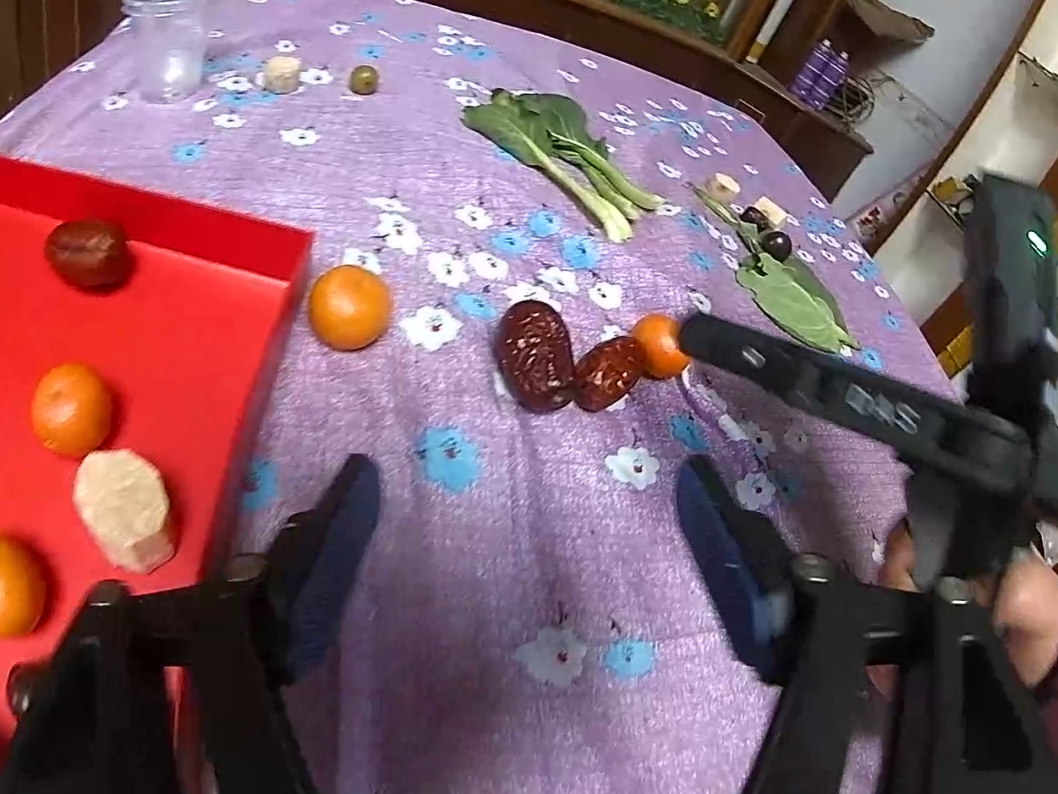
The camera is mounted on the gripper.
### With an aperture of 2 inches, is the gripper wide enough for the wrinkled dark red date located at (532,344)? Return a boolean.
true

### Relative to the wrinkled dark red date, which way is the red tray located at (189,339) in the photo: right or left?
left

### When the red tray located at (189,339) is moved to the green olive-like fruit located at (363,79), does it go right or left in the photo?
right

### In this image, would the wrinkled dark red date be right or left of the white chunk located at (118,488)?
right

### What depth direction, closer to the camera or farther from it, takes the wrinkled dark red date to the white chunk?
closer

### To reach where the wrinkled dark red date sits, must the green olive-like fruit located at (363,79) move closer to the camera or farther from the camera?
closer

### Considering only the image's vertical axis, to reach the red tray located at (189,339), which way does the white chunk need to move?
up

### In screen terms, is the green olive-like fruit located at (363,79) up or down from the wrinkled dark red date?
up

